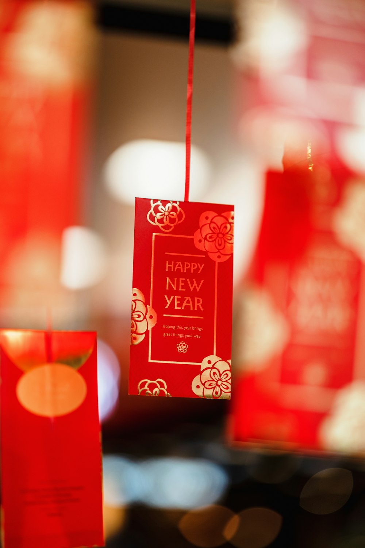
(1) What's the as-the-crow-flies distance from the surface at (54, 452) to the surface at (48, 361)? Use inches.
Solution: 3 inches
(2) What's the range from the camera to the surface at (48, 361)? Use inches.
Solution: 30 inches
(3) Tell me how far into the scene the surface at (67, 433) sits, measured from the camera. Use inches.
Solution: 29 inches
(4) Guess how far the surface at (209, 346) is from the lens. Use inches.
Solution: 29 inches
